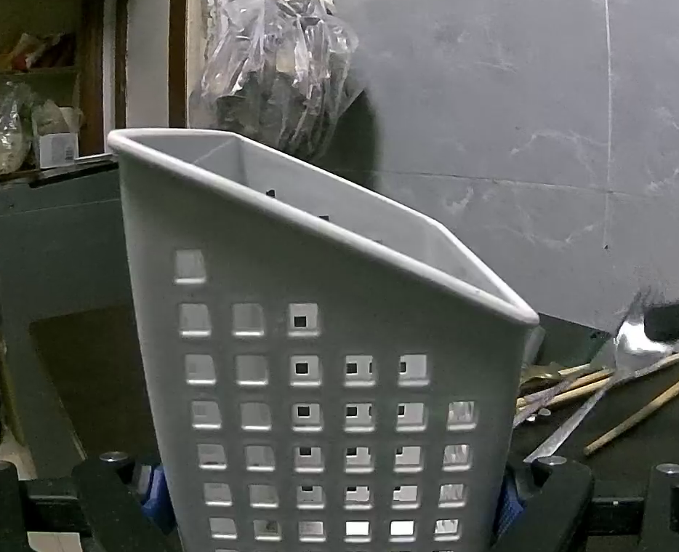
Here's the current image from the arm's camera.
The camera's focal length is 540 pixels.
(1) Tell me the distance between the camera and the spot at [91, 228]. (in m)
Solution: 1.149 m.
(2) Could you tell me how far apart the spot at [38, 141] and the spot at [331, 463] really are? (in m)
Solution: 2.076 m.
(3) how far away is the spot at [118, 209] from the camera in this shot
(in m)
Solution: 1.184 m.
